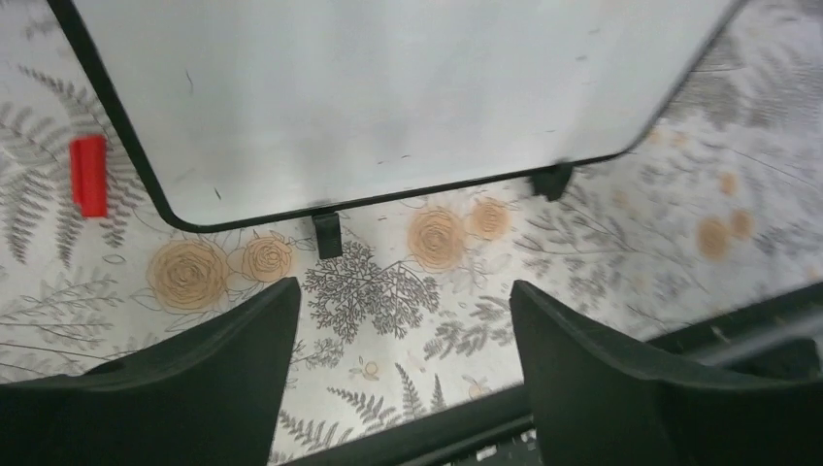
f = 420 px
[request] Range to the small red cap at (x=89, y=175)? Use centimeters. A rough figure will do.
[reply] Approx. 20 cm
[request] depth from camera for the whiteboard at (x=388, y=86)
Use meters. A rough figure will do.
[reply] Approx. 0.18 m
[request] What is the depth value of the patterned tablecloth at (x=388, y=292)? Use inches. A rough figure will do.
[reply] Approx. 10 in
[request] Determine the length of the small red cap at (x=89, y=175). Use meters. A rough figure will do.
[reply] Approx. 0.04 m
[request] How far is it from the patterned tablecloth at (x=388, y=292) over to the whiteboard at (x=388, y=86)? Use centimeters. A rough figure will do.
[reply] Approx. 13 cm
